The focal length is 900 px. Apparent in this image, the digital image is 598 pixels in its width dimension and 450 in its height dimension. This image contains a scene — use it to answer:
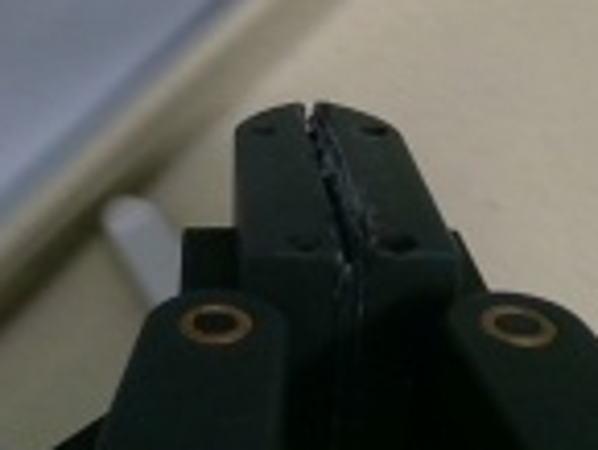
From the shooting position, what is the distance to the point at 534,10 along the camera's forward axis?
14.3 cm

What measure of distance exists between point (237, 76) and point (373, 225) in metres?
0.052

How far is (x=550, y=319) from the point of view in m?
0.073

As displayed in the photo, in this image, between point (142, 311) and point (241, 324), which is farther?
point (142, 311)

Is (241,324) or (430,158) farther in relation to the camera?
(430,158)

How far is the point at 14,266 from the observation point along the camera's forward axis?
0.358ft

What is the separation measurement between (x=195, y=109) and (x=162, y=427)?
0.068 meters

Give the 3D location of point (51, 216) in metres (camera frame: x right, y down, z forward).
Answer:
(-0.031, -0.001, 0.110)

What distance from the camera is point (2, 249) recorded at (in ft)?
0.349

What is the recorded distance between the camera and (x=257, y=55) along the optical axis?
0.125m

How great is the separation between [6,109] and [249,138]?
4.9 centimetres

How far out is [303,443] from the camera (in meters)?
0.080

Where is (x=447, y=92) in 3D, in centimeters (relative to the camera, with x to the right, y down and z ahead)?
(2.2, -2.0, 13.6)

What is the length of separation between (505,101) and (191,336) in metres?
0.084

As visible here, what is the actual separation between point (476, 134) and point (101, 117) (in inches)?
2.18

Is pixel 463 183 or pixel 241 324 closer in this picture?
pixel 241 324

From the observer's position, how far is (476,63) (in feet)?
0.453

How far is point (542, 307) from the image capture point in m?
0.075

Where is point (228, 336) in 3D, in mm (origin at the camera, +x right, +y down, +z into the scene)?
(-5, 8, 69)

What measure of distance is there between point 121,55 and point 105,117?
1.0cm

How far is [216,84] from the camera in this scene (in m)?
0.122
